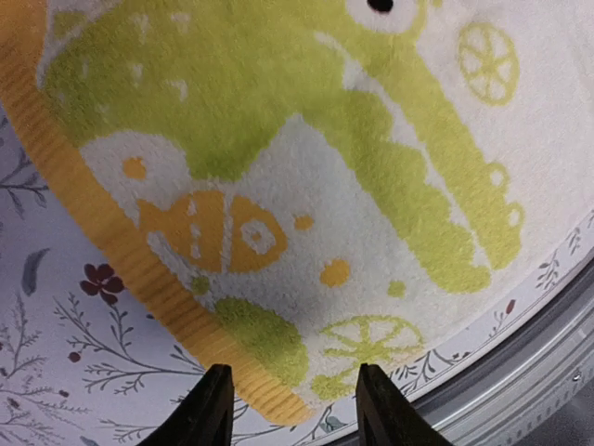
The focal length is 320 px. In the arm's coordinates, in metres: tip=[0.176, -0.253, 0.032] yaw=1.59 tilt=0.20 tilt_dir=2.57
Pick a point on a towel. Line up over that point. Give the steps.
Towel: at (316, 181)
Spot straight below the gripper: (287, 329)
Gap right in the image ≈ 0.010 m
Gap up in the image ≈ 0.058 m
Image right, in the arm's axes = (cos(yaw), sin(yaw)) = (cos(1.59), sin(1.59)) = (-0.019, 1.000)
Image up, in the arm's axes = (-sin(yaw), cos(yaw)) = (-1.000, -0.019)
Move = gap right × image right + gap up × image up = 0.010 × (-0.019, 1.000) + 0.058 × (-1.000, -0.019) = (-0.058, 0.009) m
New position = tip + move = (0.176, -0.253) + (-0.058, 0.009) = (0.118, -0.244) m
Distance to move = √((-0.058)² + 0.009²) = 0.059 m
Lined up already (within 0.02 m)? 0.059 ≥ 0.02, so no
